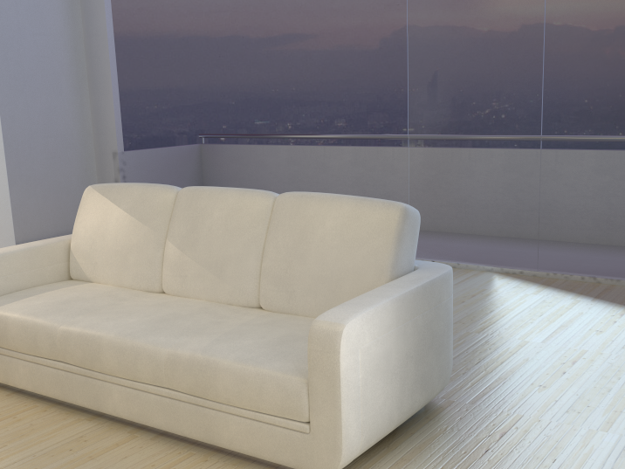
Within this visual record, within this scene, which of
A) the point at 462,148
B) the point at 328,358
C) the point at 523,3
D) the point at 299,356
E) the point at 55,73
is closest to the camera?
the point at 328,358

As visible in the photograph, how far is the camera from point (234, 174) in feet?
26.7

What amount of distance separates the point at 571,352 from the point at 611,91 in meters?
1.93

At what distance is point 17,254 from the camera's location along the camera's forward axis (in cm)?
375

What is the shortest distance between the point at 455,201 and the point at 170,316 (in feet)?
9.55

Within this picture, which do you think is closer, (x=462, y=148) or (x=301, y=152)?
(x=462, y=148)

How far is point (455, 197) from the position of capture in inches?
218

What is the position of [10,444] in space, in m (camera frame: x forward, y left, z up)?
(2.93, 1.14, -0.79)

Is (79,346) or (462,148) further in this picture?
(462,148)

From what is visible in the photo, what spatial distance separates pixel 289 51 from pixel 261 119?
1.00 metres

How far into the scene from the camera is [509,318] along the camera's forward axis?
4.29 meters

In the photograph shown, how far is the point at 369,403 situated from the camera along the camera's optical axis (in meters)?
2.54

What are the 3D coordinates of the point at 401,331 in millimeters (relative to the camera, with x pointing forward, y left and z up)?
(2686, -310, -339)

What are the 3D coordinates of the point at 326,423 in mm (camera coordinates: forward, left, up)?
(2448, -43, -602)

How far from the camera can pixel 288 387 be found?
2.51 m

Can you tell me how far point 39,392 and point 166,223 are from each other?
3.05ft

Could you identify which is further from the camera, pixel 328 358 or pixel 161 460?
pixel 161 460

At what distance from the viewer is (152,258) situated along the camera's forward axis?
3630 millimetres

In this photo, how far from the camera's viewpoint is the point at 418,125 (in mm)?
5604

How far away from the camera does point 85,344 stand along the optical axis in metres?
3.07

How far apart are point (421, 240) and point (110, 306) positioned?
9.50ft

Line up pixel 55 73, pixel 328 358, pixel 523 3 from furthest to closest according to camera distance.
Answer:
pixel 55 73
pixel 523 3
pixel 328 358

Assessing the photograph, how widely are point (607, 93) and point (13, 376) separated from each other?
3762mm
